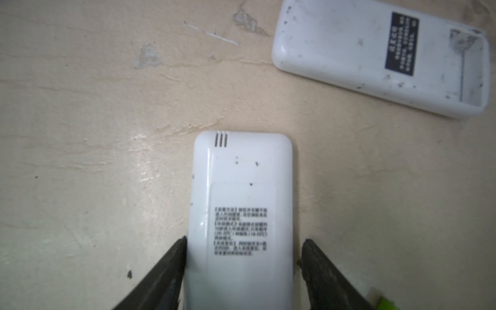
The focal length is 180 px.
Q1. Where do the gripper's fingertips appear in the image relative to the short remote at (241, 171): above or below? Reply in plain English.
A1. In the image, the gripper's fingertips are below the short remote at (241, 171).

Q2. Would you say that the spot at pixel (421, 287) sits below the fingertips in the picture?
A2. Yes.

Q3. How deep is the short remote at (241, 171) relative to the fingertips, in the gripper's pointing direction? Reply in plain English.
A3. The forward offset of the short remote at (241, 171) from the gripper's fingertips along the gripper's pointing direction is 0.5 in.

